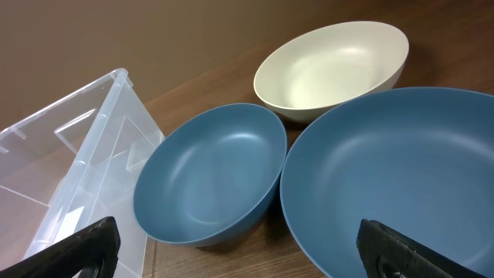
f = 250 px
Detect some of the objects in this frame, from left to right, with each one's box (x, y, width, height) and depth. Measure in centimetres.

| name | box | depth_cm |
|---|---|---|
| clear plastic container | [0, 69, 164, 208] | 24.0 |
| blue bowl | [134, 103, 153, 143] | 34.0 |
| cream bowl | [254, 22, 155, 101] | 41.4 |
| blue bowl | [280, 87, 214, 191] | 24.0 |

